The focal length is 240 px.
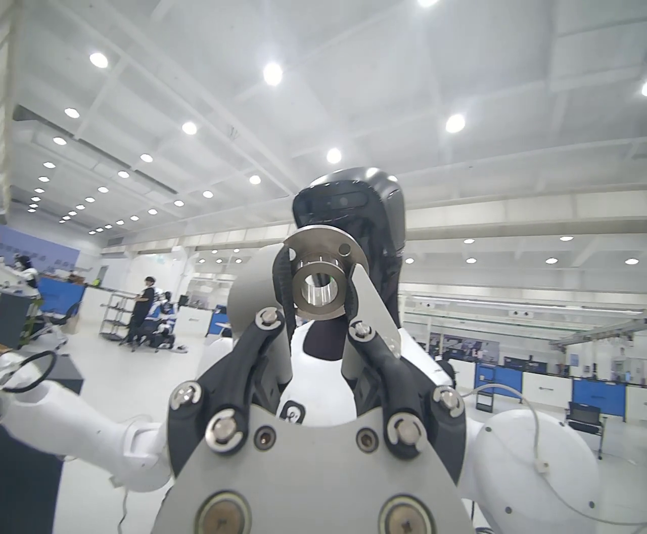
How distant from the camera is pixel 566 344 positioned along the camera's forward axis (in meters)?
6.351

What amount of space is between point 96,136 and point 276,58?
186.76 inches

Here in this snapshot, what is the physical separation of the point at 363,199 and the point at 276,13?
427.7 cm

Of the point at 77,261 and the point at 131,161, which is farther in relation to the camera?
the point at 77,261

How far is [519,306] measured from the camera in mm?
7009

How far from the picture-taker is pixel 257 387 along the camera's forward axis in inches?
3.00

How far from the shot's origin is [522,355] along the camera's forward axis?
666.2 cm

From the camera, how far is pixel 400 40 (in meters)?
3.116

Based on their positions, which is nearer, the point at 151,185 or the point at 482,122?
the point at 482,122

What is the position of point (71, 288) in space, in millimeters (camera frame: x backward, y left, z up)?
(-4628, 4973, -375)

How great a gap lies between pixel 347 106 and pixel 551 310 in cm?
789.0

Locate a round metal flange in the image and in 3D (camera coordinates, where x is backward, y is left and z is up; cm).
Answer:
(319, 290), at (-14.3, -0.2, -1.2)

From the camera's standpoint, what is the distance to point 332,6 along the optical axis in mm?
2845

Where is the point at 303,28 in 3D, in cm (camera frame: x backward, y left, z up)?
(-309.7, 16.1, 329.6)

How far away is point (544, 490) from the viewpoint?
0.638 ft

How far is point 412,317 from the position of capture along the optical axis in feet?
25.831

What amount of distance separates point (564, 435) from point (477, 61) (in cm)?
481.5

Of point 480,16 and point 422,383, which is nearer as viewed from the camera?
point 422,383
